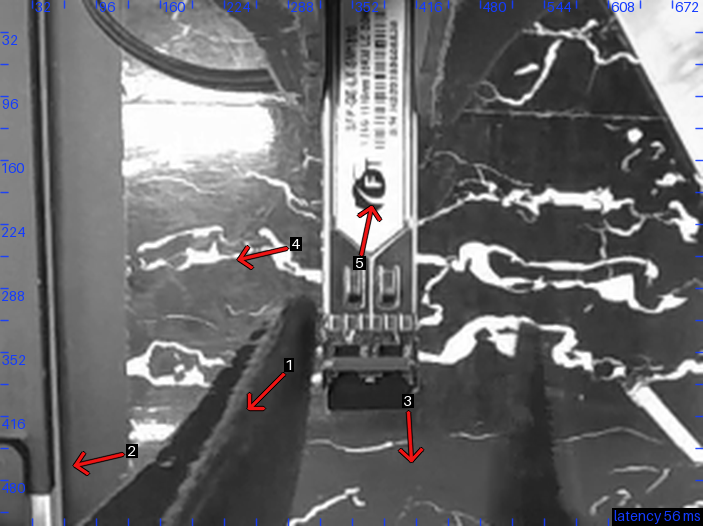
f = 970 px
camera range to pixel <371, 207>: 138 mm
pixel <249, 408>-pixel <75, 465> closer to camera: pixel <249, 408>
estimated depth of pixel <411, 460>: 525 mm
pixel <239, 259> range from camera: 496 mm
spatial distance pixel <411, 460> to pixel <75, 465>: 179 mm
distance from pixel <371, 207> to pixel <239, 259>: 363 mm
